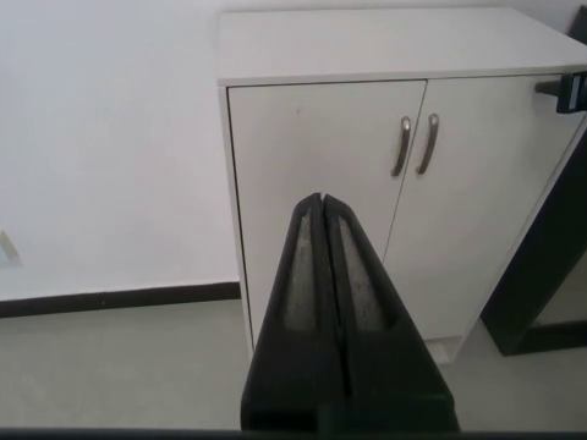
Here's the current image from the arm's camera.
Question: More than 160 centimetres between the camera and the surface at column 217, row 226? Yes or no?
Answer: no

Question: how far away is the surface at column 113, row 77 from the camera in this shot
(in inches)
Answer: 26.3 inches

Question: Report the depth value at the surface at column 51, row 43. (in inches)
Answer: 24.6 inches

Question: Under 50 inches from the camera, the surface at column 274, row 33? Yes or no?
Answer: yes

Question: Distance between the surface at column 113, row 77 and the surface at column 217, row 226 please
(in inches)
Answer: 14.7 inches

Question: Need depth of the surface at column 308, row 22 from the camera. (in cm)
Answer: 58.2 centimetres

